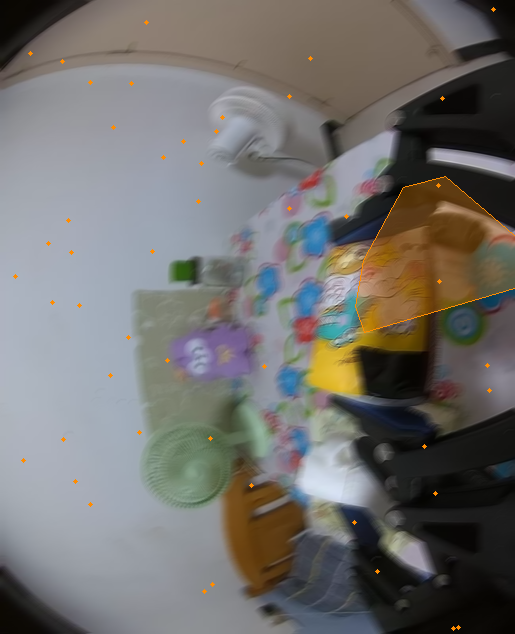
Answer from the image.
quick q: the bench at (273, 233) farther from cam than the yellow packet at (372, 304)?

yes

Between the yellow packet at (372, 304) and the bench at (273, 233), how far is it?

46.2 centimetres

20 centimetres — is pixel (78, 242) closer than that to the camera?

no

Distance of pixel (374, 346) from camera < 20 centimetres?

yes

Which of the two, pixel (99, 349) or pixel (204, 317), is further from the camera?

pixel (204, 317)

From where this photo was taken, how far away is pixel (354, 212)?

32.8 centimetres

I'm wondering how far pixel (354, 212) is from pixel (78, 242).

69.6 centimetres

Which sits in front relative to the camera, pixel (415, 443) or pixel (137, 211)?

pixel (415, 443)

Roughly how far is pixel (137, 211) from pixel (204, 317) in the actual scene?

39.2 centimetres

